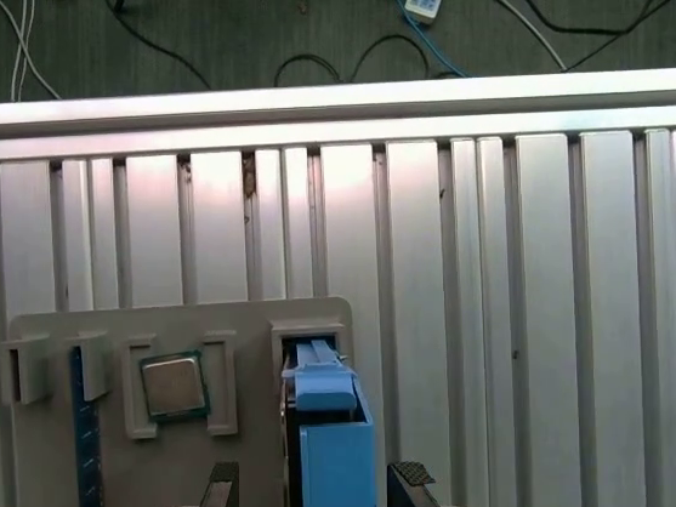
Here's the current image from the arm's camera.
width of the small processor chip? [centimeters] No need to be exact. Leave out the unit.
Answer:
4
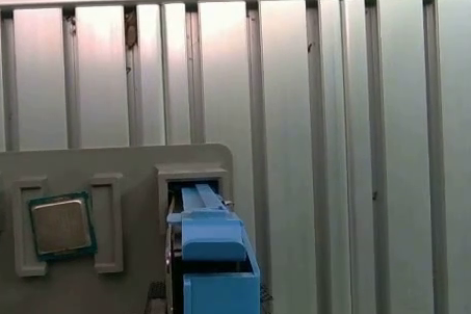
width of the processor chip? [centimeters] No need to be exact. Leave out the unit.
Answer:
4
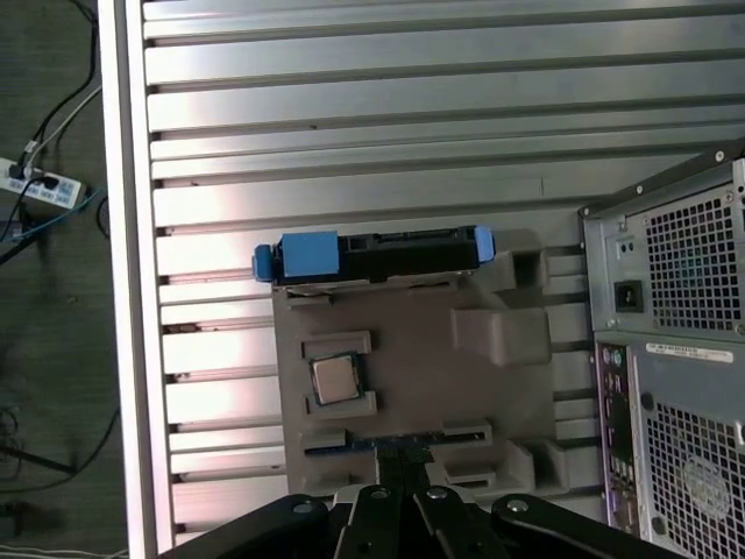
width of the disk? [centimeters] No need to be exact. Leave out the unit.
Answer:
2
